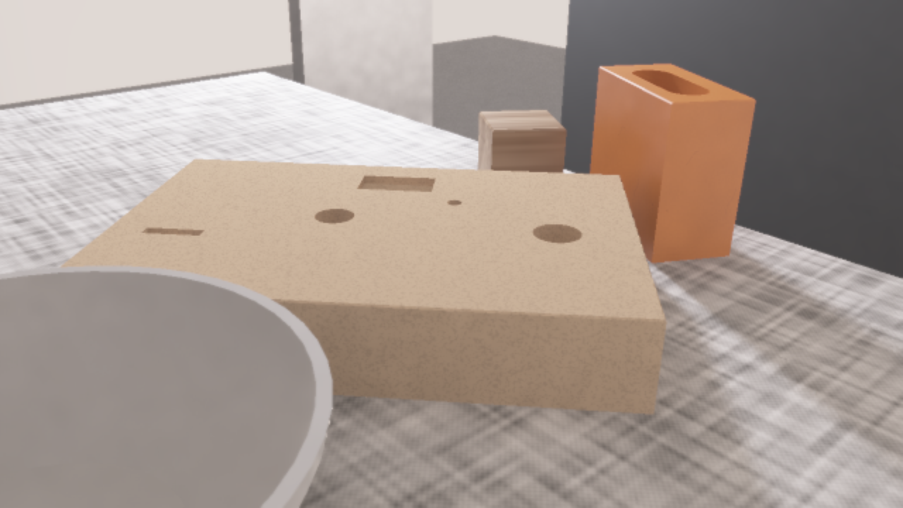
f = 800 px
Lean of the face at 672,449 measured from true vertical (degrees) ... 90°
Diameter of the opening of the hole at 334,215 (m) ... 0.013 m
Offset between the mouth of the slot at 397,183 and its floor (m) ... 0.003 m
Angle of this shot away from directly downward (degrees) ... 66°
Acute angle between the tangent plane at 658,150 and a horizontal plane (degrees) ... 89°
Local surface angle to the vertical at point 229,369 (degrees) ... 36°
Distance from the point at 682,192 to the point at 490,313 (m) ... 0.118 m
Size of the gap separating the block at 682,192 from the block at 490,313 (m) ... 0.007 m
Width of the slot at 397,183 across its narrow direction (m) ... 0.015 m
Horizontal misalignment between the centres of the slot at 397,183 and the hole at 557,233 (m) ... 0.069 m
